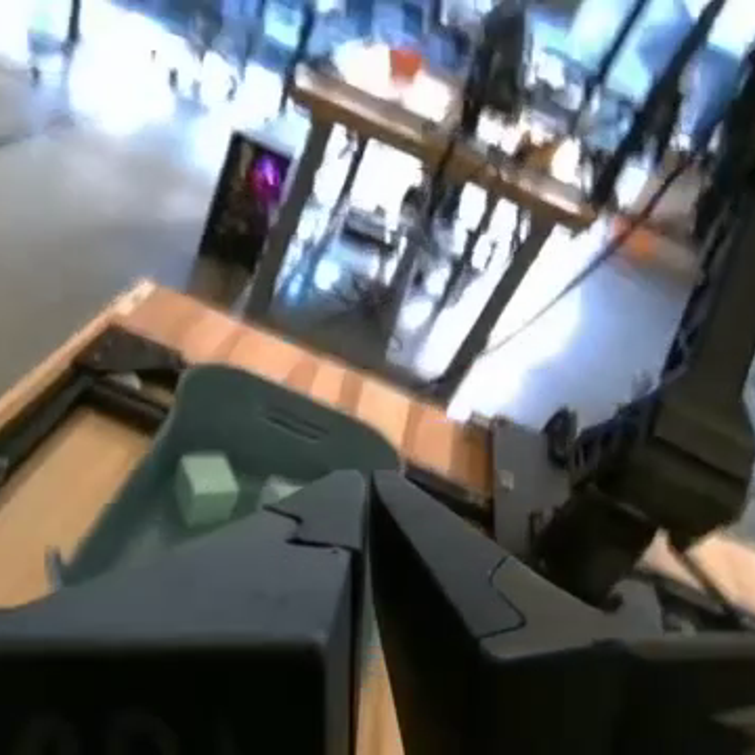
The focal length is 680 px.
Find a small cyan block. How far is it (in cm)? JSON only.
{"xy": [204, 479], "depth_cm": 40.5}
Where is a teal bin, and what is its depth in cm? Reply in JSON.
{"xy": [284, 439], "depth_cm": 43.5}
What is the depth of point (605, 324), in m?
3.349
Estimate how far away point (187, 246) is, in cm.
253.4
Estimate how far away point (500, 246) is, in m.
2.813
